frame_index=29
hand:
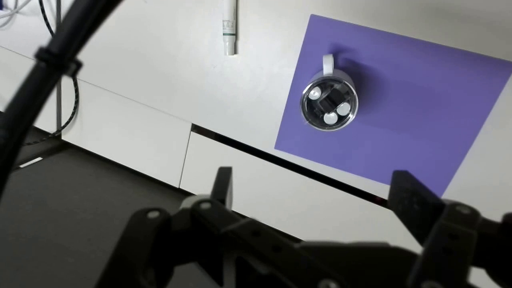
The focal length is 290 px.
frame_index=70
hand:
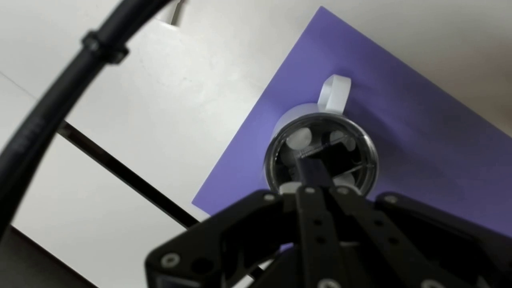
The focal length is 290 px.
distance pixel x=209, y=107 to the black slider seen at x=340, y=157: 6.3 inches
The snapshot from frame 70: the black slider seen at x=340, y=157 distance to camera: 9.0 inches
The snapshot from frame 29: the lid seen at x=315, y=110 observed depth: 18.2 inches
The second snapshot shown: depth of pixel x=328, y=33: 11.6 inches
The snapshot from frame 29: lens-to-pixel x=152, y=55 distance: 23.6 inches
